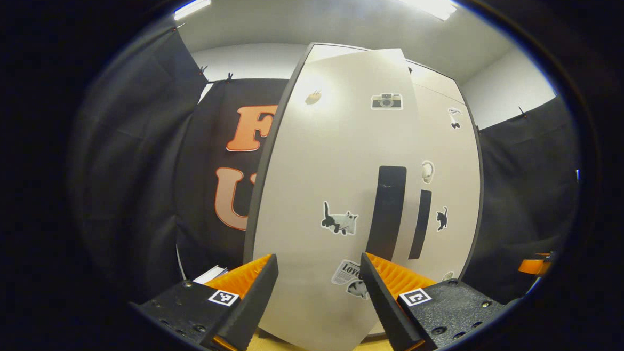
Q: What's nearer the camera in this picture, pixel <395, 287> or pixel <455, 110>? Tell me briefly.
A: Between pixel <455, 110> and pixel <395, 287>, the nearer to the camera turns out to be pixel <395, 287>.
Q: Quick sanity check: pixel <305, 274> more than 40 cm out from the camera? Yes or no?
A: no
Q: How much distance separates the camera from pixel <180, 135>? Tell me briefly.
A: From where the picture was taken, pixel <180, 135> is about 63.8 cm away.
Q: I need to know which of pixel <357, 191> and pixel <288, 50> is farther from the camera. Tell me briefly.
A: Between pixel <357, 191> and pixel <288, 50>, the one lying at greater depth is pixel <288, 50>.
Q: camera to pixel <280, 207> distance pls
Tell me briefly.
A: The camera sees pixel <280, 207> at a depth of 27.5 cm.
